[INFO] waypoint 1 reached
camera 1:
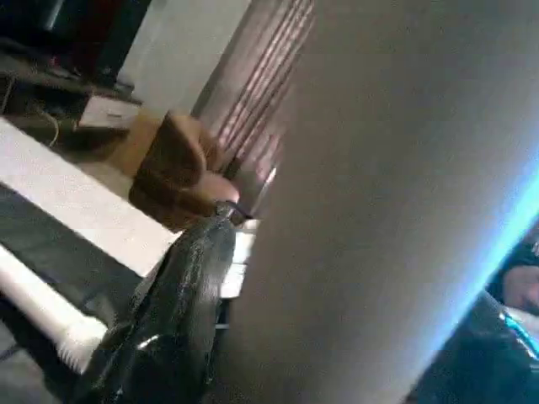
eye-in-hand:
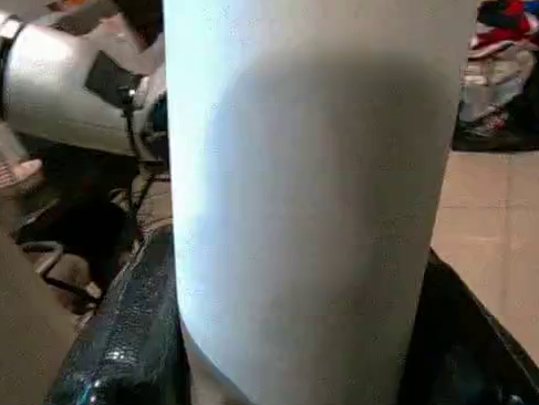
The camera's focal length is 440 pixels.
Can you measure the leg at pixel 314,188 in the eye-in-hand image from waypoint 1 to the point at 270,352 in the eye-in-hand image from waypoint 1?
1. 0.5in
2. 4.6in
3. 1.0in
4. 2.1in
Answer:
3.
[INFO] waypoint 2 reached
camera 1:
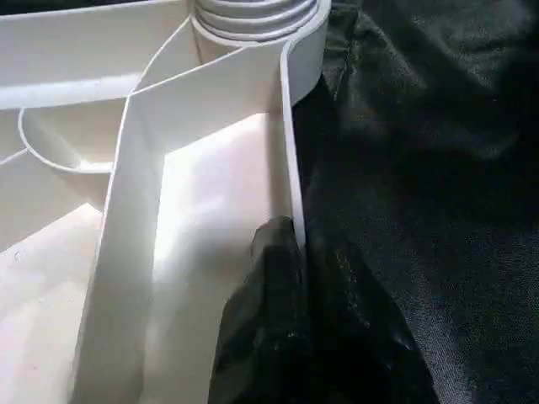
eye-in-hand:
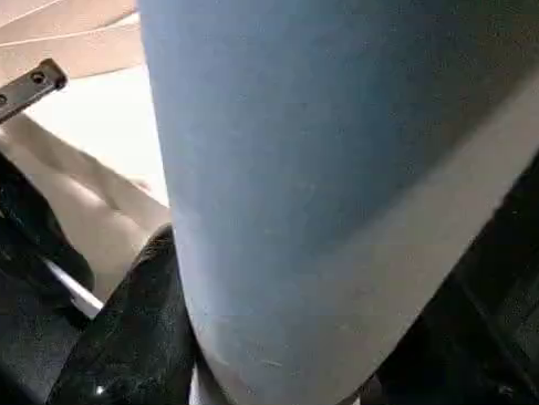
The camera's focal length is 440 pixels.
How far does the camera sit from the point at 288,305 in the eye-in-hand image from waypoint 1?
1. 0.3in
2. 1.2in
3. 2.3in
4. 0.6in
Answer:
3.
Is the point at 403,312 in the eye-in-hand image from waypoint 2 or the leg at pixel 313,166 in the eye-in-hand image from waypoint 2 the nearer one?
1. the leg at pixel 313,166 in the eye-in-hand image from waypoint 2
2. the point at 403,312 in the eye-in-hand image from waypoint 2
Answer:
1.
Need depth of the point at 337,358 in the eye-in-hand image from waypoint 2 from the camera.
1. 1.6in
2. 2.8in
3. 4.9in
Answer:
2.
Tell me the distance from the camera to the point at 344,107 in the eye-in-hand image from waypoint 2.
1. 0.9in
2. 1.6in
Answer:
2.
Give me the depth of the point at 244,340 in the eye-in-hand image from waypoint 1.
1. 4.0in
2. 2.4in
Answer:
2.
